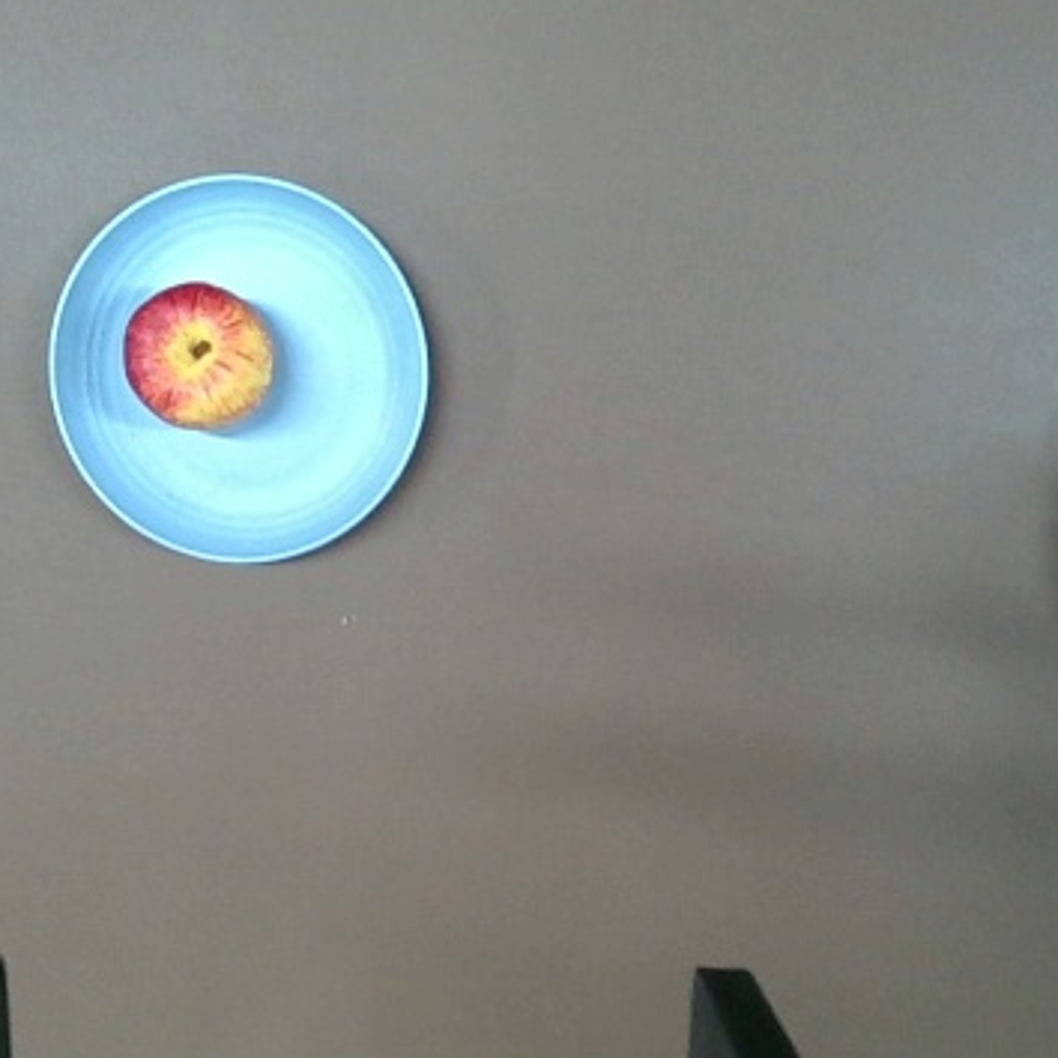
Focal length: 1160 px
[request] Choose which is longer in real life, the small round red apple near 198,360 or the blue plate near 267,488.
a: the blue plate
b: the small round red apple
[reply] a
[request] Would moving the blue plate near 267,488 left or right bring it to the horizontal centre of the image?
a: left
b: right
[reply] b
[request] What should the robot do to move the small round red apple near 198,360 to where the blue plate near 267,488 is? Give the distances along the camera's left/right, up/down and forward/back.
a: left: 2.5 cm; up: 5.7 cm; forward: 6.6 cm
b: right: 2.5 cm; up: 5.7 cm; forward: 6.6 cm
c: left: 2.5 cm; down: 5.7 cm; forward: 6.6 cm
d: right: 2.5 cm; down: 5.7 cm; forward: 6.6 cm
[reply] d
